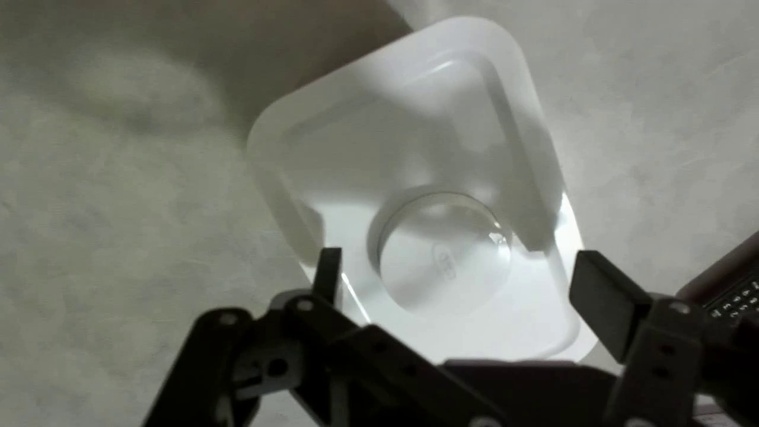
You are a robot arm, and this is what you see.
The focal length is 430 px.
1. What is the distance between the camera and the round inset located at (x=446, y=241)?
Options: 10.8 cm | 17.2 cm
17.2 cm
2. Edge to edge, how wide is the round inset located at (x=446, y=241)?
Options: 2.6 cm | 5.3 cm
5.3 cm
